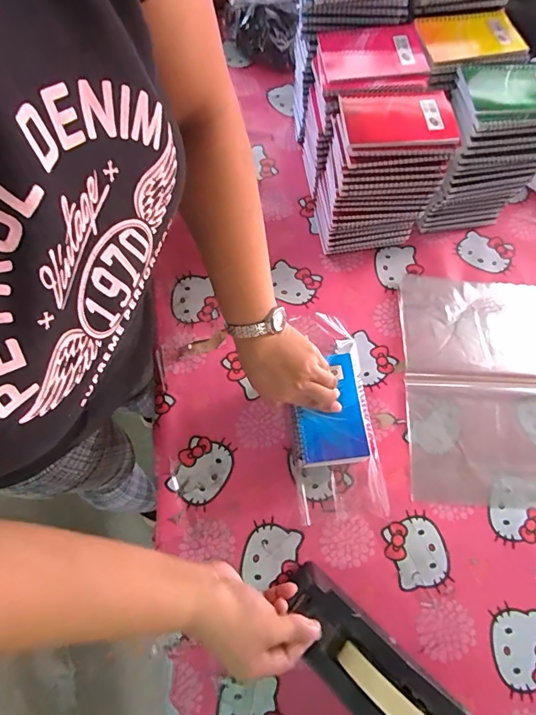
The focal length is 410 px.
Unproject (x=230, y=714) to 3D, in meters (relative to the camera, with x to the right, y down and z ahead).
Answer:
(-0.041, 0.386, 0.446)

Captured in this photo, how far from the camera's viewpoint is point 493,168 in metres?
0.56

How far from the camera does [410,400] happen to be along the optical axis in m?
0.57

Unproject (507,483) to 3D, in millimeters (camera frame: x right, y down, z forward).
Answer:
(309, 162, 533)

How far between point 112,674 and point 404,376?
1.06m

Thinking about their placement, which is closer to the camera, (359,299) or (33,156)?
(33,156)

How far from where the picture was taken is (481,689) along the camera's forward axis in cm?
46.0

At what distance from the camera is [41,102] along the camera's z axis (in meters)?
0.18

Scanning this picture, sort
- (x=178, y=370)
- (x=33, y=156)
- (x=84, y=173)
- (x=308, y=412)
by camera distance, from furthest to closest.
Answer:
(x=178, y=370)
(x=308, y=412)
(x=84, y=173)
(x=33, y=156)

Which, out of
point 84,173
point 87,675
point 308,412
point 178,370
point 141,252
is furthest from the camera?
point 87,675

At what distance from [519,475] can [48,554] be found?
1.773 feet

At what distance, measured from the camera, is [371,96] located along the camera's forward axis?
0.51 metres

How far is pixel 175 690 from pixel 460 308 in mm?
607

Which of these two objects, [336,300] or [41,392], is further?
[336,300]

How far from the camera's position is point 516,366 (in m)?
0.58

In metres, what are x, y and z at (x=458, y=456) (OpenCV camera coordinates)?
(0.252, 0.131, 0.545)

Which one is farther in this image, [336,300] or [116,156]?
[336,300]

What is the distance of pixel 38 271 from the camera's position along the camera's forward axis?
19.7 cm

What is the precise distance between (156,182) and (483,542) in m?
0.54

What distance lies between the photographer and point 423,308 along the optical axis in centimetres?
61.3

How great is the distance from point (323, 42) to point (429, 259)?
1.092 feet

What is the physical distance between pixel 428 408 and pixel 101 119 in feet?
1.66

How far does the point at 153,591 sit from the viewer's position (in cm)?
33.2
